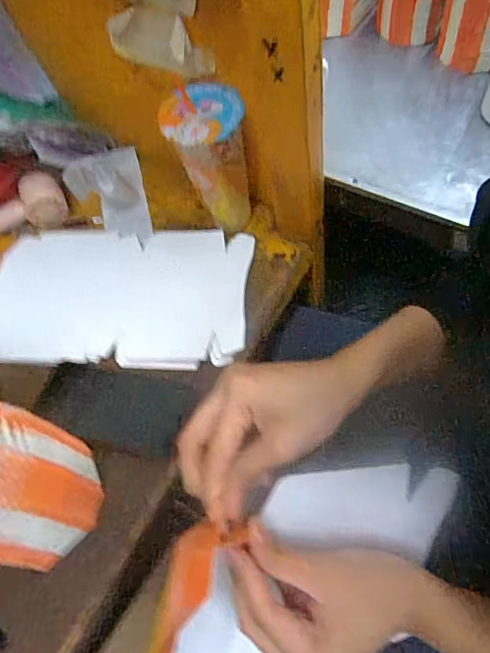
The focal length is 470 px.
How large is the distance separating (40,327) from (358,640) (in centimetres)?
46.3

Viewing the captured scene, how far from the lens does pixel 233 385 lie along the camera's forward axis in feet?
0.982

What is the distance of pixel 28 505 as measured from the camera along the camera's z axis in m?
0.406

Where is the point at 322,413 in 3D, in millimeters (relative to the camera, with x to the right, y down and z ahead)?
(51, 55, 308)

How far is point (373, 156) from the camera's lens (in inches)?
25.85

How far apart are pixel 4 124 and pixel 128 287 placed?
9.28 inches

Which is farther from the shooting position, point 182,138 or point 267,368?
point 182,138

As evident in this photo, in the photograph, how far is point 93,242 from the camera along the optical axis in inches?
25.39

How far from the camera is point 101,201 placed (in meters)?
0.654

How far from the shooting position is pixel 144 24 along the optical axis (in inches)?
18.43

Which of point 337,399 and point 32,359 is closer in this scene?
point 337,399

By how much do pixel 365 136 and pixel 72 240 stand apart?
1.485 feet

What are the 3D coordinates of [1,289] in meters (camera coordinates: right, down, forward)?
(-0.308, -0.051, 0.630)

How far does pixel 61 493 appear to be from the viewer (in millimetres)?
441

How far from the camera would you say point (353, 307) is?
639 mm

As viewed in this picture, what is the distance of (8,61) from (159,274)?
39.5 cm

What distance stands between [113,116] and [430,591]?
626 mm

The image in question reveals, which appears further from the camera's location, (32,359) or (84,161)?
(84,161)

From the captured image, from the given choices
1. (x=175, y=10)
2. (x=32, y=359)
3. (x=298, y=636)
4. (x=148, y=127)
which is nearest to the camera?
(x=298, y=636)

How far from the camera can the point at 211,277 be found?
0.586 m

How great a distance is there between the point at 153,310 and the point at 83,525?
231mm

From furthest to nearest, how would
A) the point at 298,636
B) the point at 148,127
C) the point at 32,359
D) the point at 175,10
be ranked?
the point at 148,127 > the point at 32,359 > the point at 175,10 > the point at 298,636

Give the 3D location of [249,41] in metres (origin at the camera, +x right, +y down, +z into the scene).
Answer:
(0.004, -0.258, 0.399)
